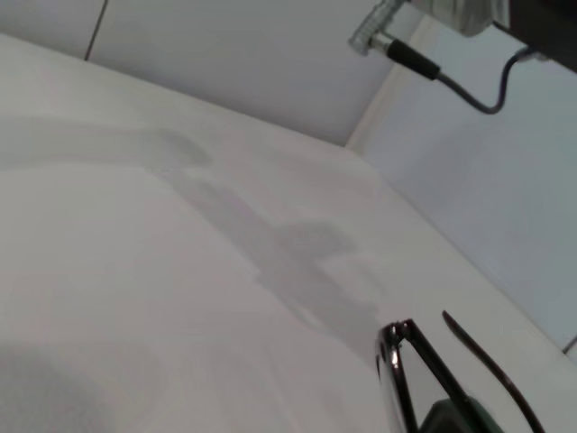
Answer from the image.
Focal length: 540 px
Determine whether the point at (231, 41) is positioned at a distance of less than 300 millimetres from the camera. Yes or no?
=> No.
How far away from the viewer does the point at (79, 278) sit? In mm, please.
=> 289 millimetres.
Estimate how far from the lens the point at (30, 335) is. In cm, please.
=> 24.4 centimetres.
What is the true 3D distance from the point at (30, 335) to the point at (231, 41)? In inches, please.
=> 16.8 inches.
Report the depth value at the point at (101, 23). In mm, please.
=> 518 millimetres.
